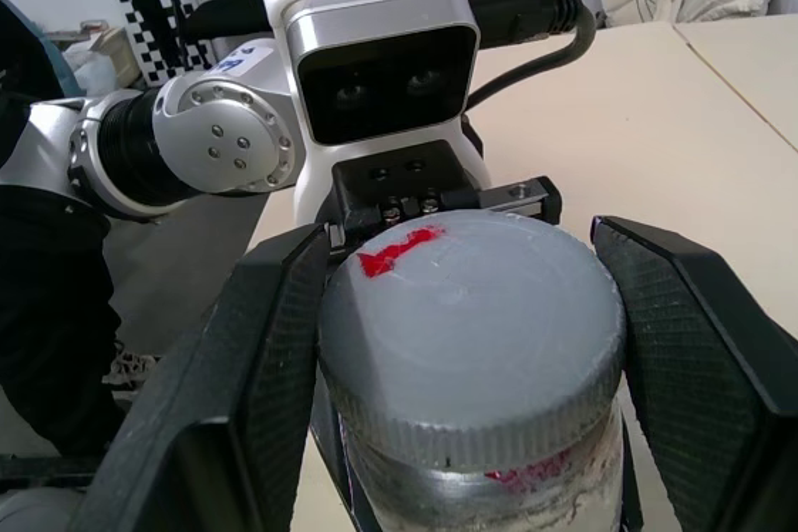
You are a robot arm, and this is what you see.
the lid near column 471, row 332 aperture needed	1.8 inches
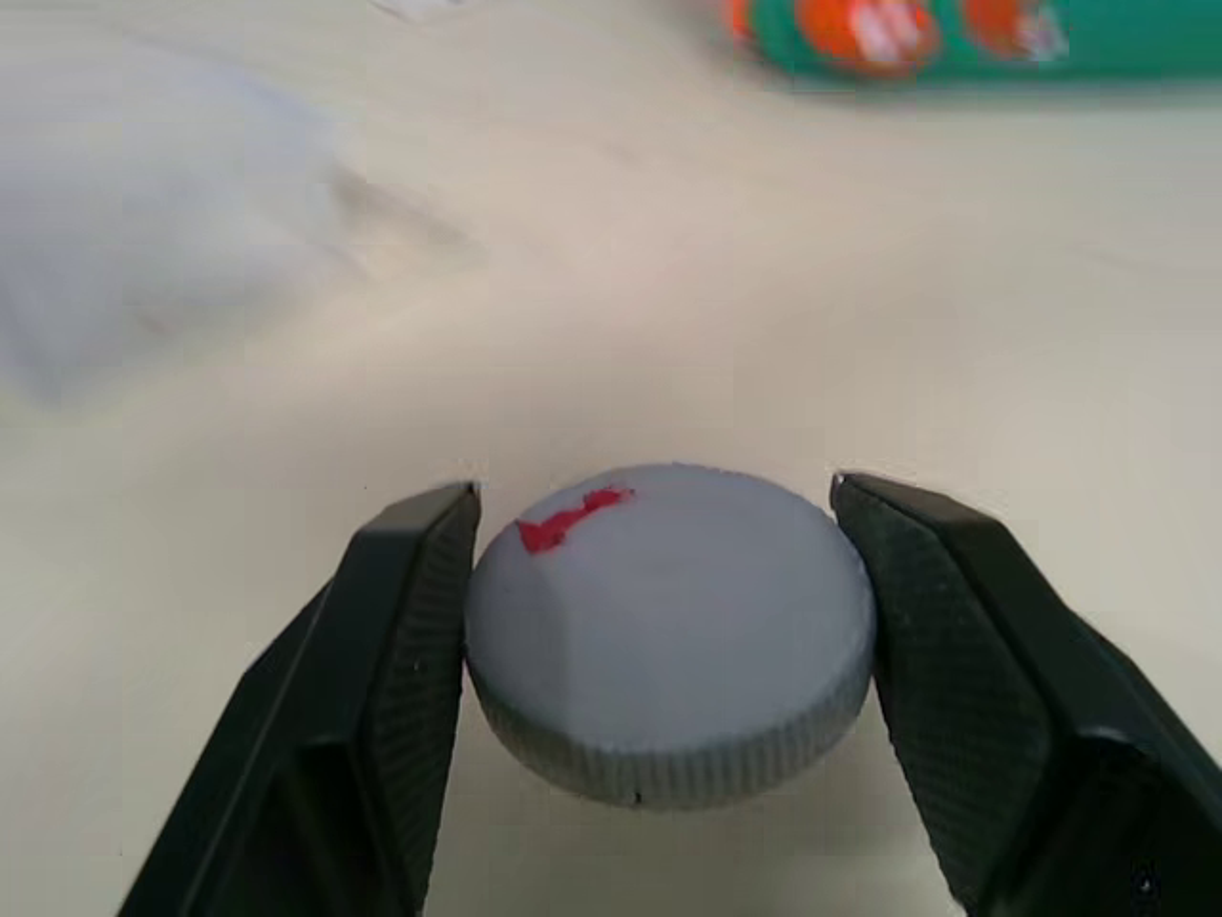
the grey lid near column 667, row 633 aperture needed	1.7 inches
